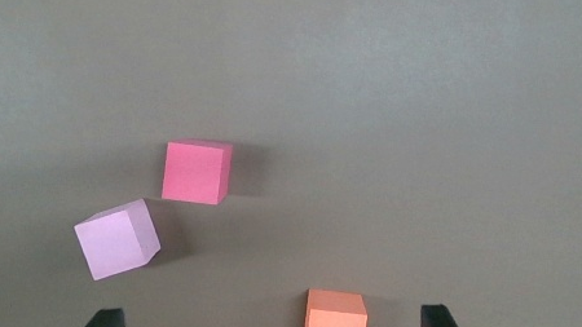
After mirroring the image horizontally, which of the two has the smaller x coordinate, the pink cube near (119, 239) or the orange block near (335, 316)?
the orange block
Starting a slow upward pan at the bottom of the picture, which would a viewer see before the other: the orange block near (335, 316) or the pink cube near (119, 239)?
the orange block
To push the orange block near (335, 316) toward the pink cube near (119, 239), should I put my hand on the left or right side of the orange block near (335, 316), as seen from the camera?
right
With pixel rows counted downward from the top edge, which has the smaller row number, the orange block near (335, 316) or the pink cube near (119, 239)?
the pink cube
